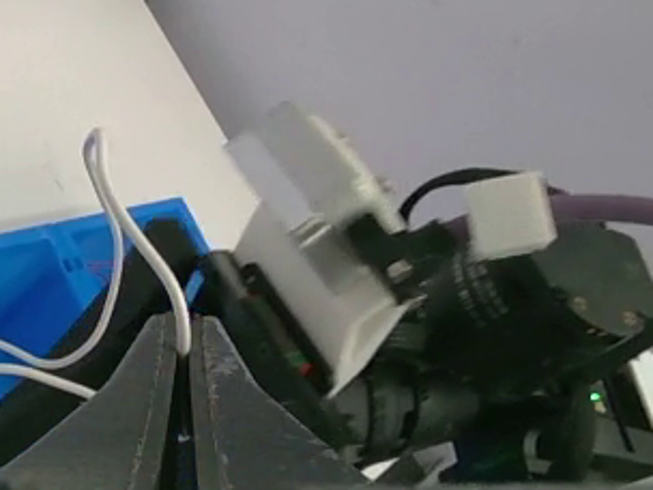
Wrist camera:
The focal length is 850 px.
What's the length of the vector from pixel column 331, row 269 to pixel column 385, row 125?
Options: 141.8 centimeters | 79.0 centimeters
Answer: 79.0 centimeters
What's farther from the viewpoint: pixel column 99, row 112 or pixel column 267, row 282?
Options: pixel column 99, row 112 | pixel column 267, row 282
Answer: pixel column 99, row 112
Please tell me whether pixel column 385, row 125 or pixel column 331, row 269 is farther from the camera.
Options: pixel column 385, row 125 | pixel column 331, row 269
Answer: pixel column 385, row 125
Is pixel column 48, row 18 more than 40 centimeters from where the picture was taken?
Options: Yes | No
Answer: Yes
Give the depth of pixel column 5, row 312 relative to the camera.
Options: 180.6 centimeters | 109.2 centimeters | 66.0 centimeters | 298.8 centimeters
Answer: 66.0 centimeters
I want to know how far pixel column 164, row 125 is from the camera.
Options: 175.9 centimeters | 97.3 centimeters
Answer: 97.3 centimeters
